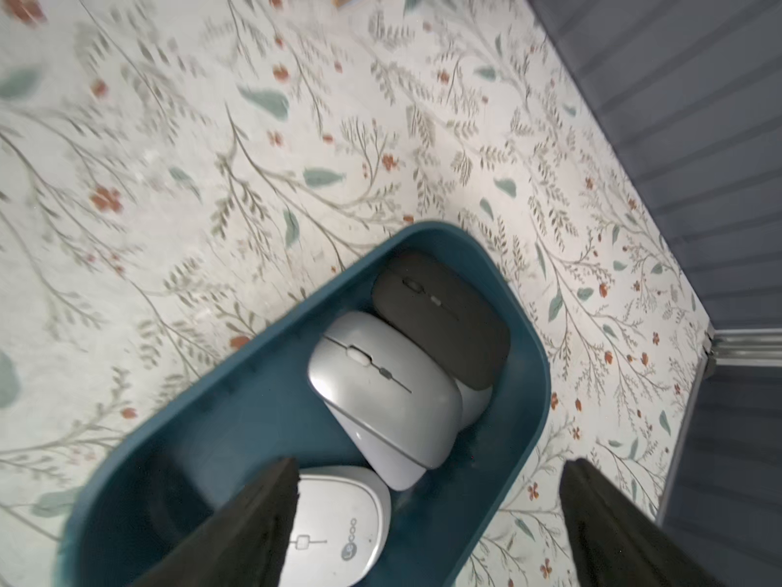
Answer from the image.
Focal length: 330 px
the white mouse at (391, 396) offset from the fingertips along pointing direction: 83mm
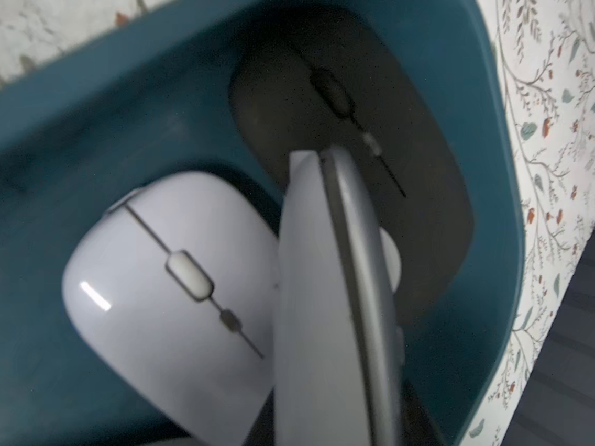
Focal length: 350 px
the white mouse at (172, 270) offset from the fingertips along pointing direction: 15mm
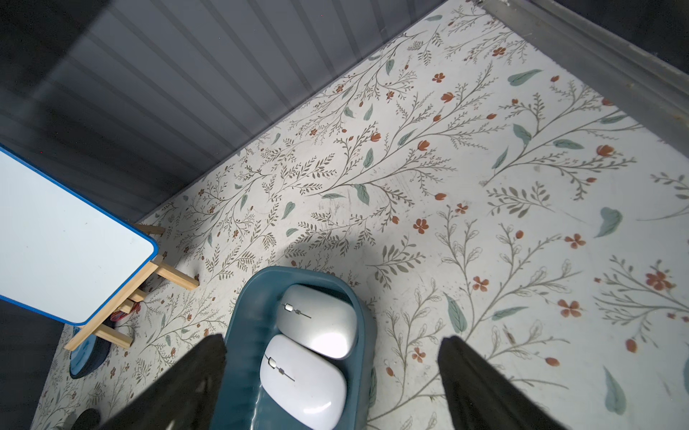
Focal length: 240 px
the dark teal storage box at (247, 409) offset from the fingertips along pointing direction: 96mm
